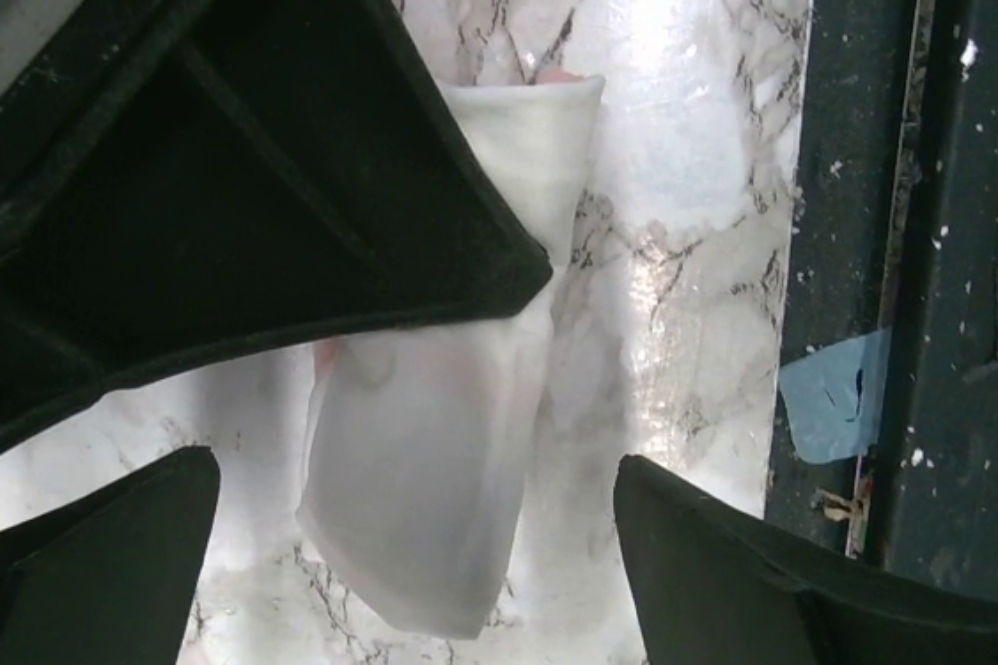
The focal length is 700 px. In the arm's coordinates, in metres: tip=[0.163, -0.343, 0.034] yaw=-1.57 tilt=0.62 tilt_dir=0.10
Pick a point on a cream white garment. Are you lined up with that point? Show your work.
Cream white garment: pixel (421, 414)
Spot straight below the gripper: (405, 473)
Gap right in the picture ~ 0.004 m
Gap up in the picture ~ 0.015 m
Picture right, in the arm's axes = (cos(yaw), sin(yaw)) = (cos(-1.57), sin(-1.57)) = (0.001, -1.000)
Picture up, in the arm's axes = (-sin(yaw), cos(yaw)) = (1.000, 0.001)
Move = gap right * picture right + gap up * picture up = 0.004 * (0.001, -1.000) + 0.015 * (1.000, 0.001) = (0.015, -0.004) m
Goal = tip + move = (0.163, -0.343) + (0.015, -0.004) = (0.178, -0.347) m
Distance to move = sqrt(0.015**2 + (-0.004)**2) = 0.016 m
Lined up (within 0.02 m)? 0.016 < 0.02, so yes
